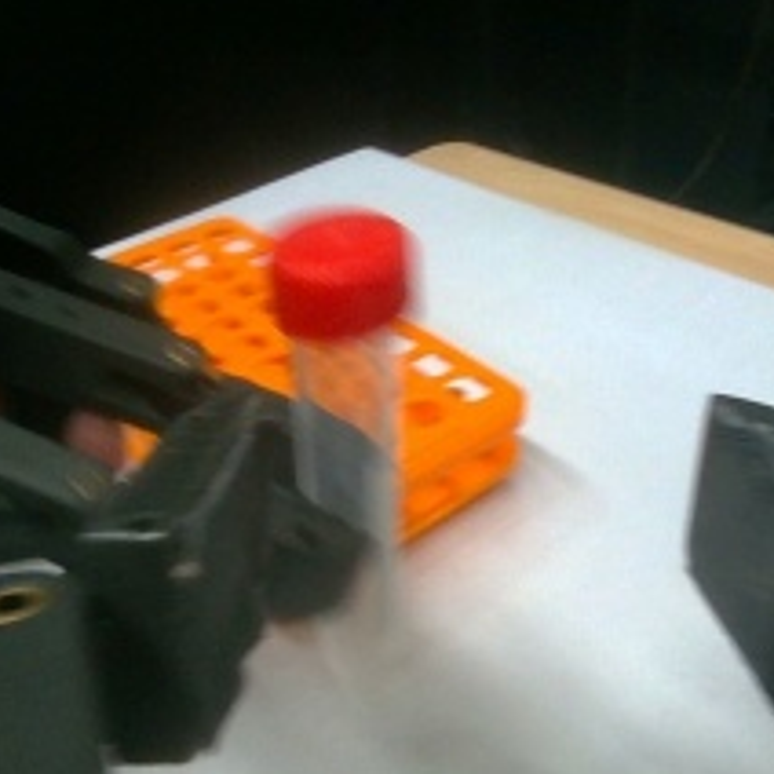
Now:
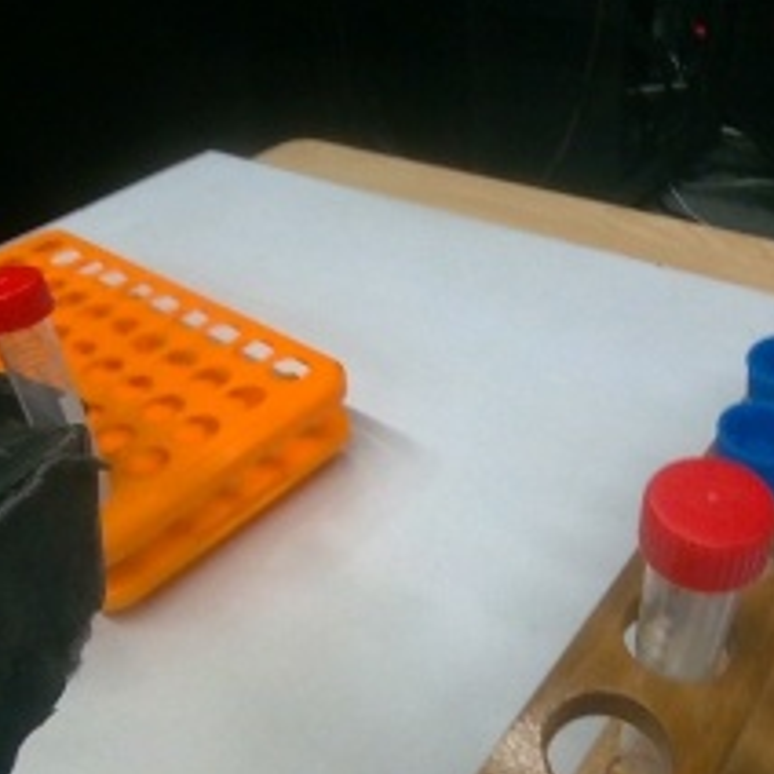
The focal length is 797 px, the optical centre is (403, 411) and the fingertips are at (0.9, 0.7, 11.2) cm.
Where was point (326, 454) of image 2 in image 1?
[493, 479]
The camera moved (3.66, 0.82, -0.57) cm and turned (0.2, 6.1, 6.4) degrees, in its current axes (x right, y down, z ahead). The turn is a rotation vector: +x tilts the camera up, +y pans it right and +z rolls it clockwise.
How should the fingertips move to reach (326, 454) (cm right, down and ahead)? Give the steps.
Match in image 1: (493, 479)
Lens distortion: small
Without the rotation = (493, 479) rotated by (-0.2, -6.1, -6.4) degrees = (415, 476)
Shift in x = 415 - 326 = 89 px
Pixels from centre = 415 - 403 = 12 px
Depth = (focal length × move right - pixels from centre × move ahead) / shift = (797 × 3.66 - 12 × (-0.57)) / 89 = (2917.02 - (-6.84)) / 89 = 2923.86 / 89 = 32.9 cm
Right of the camera = (x - centre x) × depth / focal length = (326 - 403) × 32.9 / 797 = -3.2 cm
Down from the camera = (y - centre y) × depth / focal length = (454 - 411) × 32.9 / 797 = 1.8 cm
From the fingertips = (right, down, depth) - fingertips = (-3.2, 1.8, 32.9) - (0.9, 0.7, 11.2) = (-4.1, 1.1, 21.7) cm
Between the fingers? no
